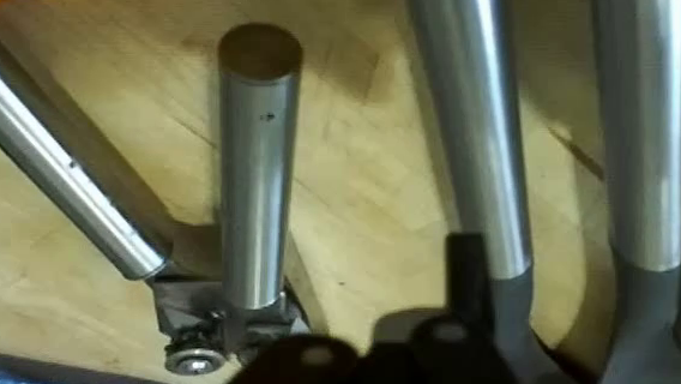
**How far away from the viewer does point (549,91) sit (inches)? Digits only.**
8.6

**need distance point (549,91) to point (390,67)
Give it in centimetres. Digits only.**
4.1

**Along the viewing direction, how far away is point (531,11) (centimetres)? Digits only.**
20.1

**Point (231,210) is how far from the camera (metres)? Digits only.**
0.236

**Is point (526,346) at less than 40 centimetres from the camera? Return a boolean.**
True

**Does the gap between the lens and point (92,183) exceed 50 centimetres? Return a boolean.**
False

